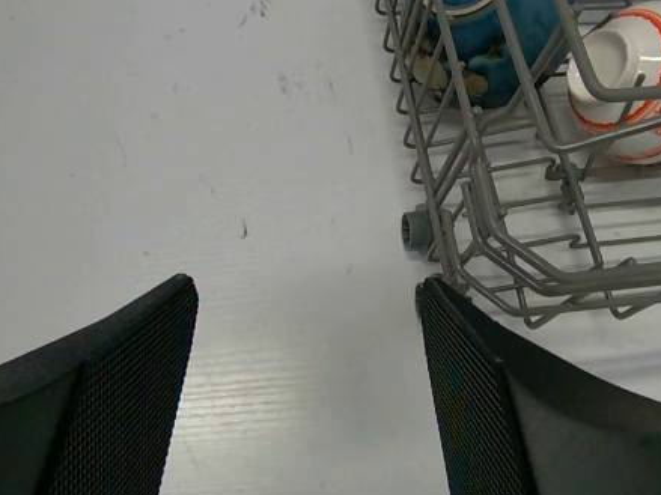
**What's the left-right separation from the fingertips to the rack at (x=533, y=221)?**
I'd say 154 millimetres to the right.

